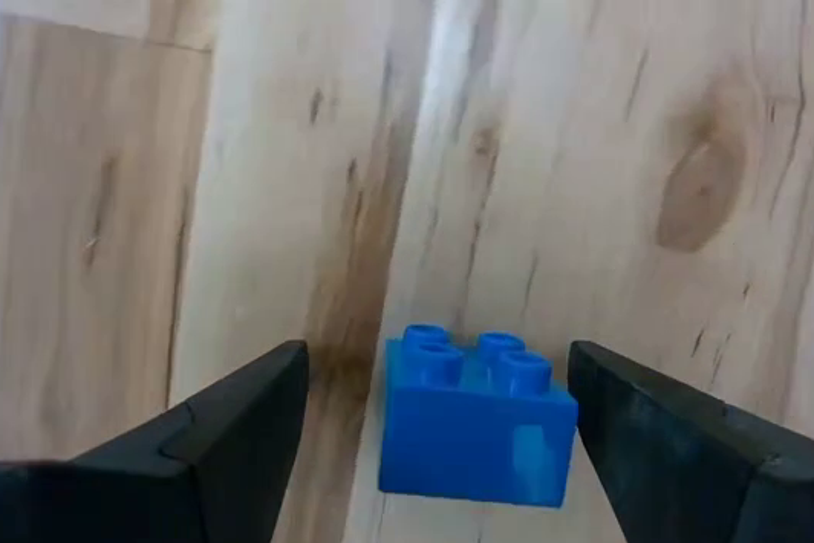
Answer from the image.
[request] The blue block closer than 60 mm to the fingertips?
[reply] Yep.
